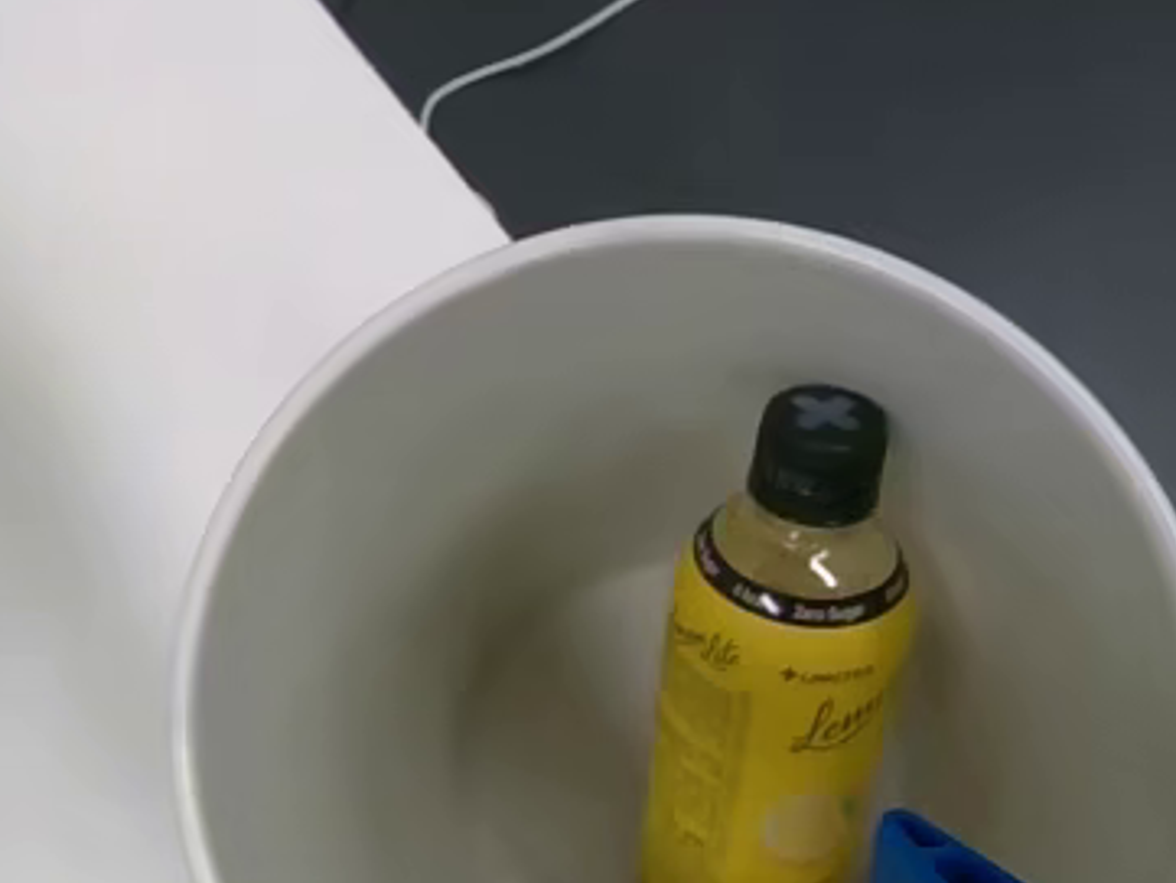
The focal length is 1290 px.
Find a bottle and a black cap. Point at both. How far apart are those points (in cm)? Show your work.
Bottle: at (786, 646), depth ≈ 30.1 cm
Black cap: at (806, 457), depth ≈ 29.8 cm
Gap across the image ≈ 4.4 cm
Depth gap = 30.1 - 29.8 = 0.3 cm
Straight-line distance = √(gap across the image² + depth gap²) = √(4.4² + 0.3²) = 4.4 cm
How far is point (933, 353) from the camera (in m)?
0.278
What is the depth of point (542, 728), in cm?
47.7
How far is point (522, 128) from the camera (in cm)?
142.1
